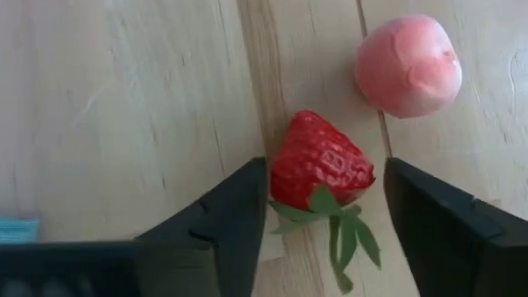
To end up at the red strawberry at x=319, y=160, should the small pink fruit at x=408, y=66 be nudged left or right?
left
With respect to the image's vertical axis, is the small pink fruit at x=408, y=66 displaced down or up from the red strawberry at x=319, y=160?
up
